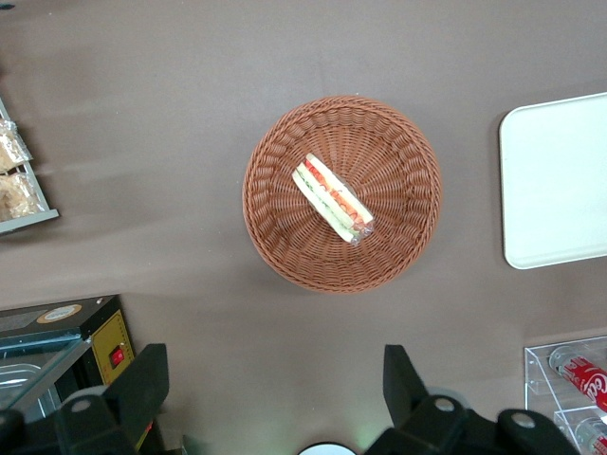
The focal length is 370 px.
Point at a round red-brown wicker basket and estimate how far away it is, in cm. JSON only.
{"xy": [275, 246], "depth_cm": 57.8}
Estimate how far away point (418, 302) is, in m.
0.64
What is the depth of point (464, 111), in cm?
56.8
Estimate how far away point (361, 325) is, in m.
0.65
